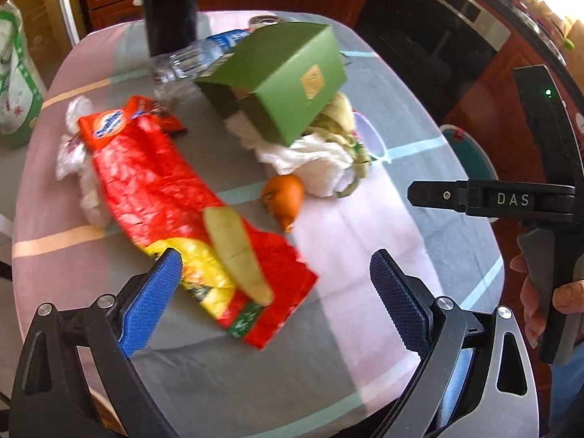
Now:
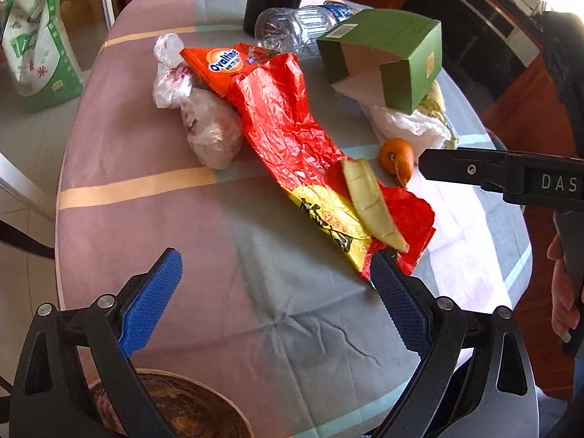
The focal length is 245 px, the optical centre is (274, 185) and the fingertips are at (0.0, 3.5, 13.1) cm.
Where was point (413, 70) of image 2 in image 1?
[270, 101]
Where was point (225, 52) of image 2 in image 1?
[109, 115]
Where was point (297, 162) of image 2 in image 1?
[159, 217]
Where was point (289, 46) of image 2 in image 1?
[171, 93]
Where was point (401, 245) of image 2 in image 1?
[264, 296]
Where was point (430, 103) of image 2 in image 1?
[332, 124]
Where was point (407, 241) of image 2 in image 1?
[274, 291]
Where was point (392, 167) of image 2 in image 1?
[269, 209]
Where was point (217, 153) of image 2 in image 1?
[97, 215]
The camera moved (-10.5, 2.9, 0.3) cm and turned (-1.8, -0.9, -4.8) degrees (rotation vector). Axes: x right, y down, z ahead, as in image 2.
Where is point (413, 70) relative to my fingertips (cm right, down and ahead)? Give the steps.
In image 1: (270, 101)
Lens distortion: too large to triangulate
Depth by eye ≈ 15.6 cm
Right of the camera ≈ 11.0 cm
Down from the camera ≈ -9.1 cm
Offset = (right, down, depth) − fingertips = (11.0, -9.1, 15.6) − (0.0, 3.5, 13.1) = (11.0, -12.6, 2.5) cm
Would the fingertips close on that exact spot? no
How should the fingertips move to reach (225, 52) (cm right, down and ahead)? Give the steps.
In image 1: (109, 115)
Lens distortion: too large to triangulate
Depth by eye ≈ 18.6 cm
Right of the camera ≈ -4.3 cm
Down from the camera ≈ -11.5 cm
Offset = (right, down, depth) − fingertips = (-4.3, -11.5, 18.6) − (0.0, 3.5, 13.1) = (-4.3, -15.0, 5.5) cm
Would the fingertips close on that exact spot? no
